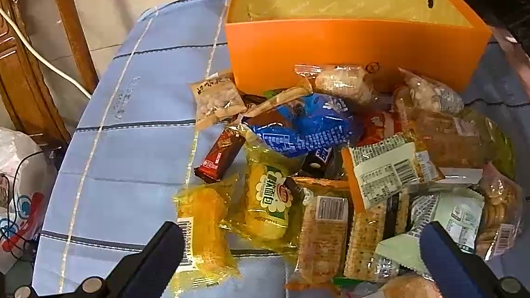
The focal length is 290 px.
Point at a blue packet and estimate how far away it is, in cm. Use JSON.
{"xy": [319, 120], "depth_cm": 24.2}
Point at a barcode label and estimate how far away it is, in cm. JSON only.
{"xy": [329, 209], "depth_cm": 23.9}
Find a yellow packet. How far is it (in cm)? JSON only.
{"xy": [200, 207], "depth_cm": 24.1}
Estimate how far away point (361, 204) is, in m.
0.227
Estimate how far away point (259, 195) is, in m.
0.247
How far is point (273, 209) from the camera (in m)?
0.241
